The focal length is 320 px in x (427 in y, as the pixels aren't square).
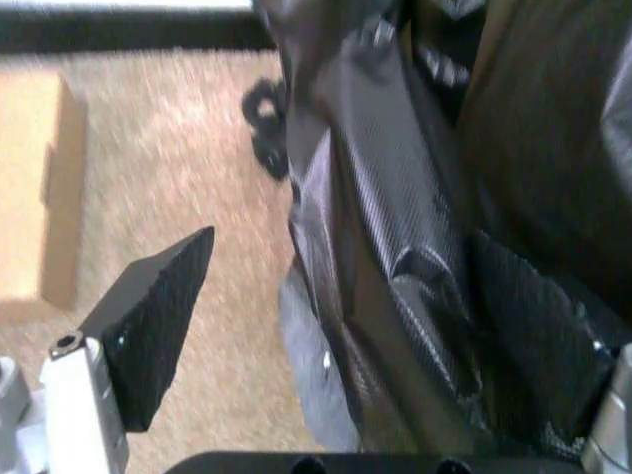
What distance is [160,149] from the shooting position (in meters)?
0.394

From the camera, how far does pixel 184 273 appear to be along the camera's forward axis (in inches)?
4.09

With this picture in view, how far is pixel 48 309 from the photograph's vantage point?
0.951 feet

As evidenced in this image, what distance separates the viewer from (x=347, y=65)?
11.6cm

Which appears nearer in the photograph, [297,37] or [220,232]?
[297,37]

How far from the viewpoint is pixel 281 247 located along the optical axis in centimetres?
38.5

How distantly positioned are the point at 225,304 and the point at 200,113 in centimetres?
19.8

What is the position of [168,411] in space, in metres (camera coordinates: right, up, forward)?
(-0.142, -0.127, 0.306)

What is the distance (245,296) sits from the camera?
0.358 m

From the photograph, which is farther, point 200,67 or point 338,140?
point 200,67

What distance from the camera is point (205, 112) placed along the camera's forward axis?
1.390ft

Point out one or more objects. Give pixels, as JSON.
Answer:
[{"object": "garbage bag", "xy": [395, 228]}]

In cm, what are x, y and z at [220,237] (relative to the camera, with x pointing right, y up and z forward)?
(-11.1, -0.1, 37.5)

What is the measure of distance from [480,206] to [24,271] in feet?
1.131

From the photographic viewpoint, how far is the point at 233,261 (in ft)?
1.209

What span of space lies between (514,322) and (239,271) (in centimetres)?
30.8

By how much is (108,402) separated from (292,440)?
27.9 centimetres

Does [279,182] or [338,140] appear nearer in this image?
[338,140]
